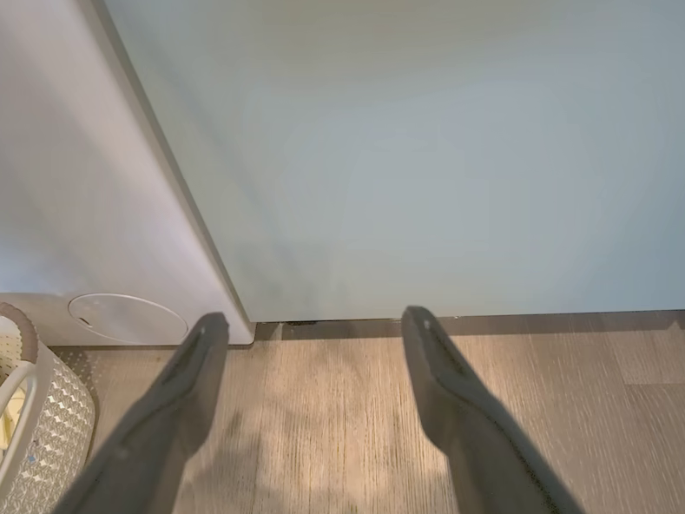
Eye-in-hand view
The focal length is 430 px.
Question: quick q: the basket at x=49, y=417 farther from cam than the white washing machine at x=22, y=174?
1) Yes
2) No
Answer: 1

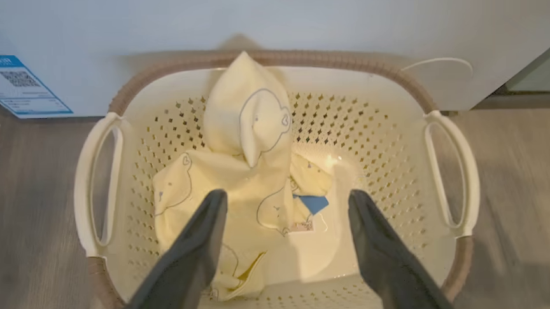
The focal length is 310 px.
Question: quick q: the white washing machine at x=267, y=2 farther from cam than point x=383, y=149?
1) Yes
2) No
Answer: 2

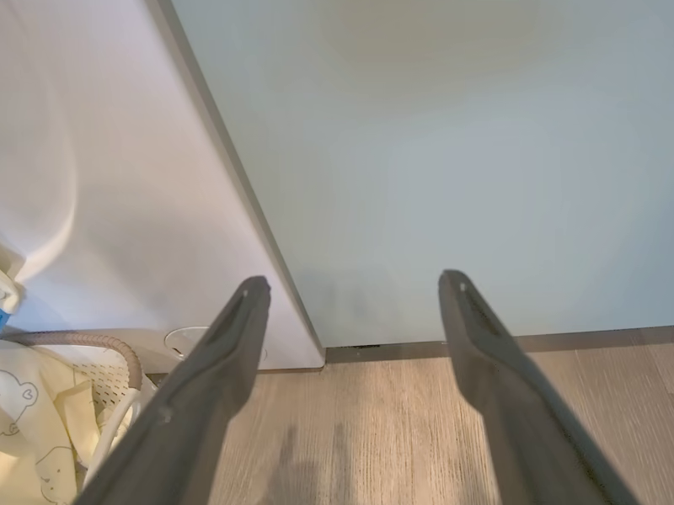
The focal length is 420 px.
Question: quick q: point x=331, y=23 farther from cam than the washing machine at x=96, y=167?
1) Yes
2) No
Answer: 2

